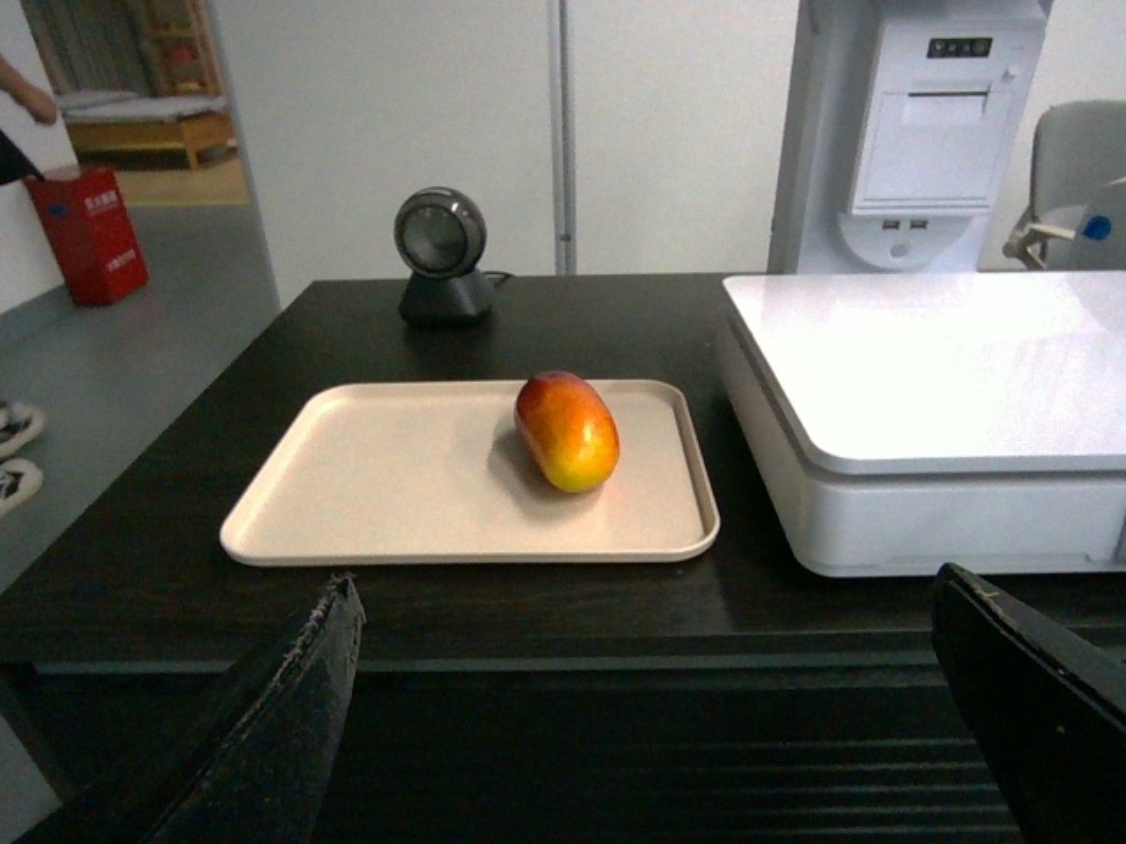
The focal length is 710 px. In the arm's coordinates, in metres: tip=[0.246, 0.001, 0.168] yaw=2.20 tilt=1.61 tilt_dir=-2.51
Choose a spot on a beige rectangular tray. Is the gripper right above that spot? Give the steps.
Beige rectangular tray: at (407, 484)
Spot straight below the gripper: below the image
Offset right in the image ≈ -0.127 m
Offset up in the image ≈ 0.336 m
Image right, in the arm's axes = (cos(yaw), sin(yaw)) = (cos(2.20), sin(2.20)) = (-0.589, 0.808)
Image up, in the arm's axes = (-sin(yaw), cos(yaw)) = (-0.808, -0.589)
Move = offset right × image right + offset up × image up = -0.127 × (-0.589, 0.808) + 0.336 × (-0.808, -0.589) = (-0.197, -0.301) m
Target = tip + move = (0.246, 0.001) + (-0.197, -0.301) = (0.049, -0.300) m
Distance to move = √((-0.197)² + (-0.301)²) = 0.360 m
Lined up (within 0.02 m)? 0.360 ≥ 0.02, so no
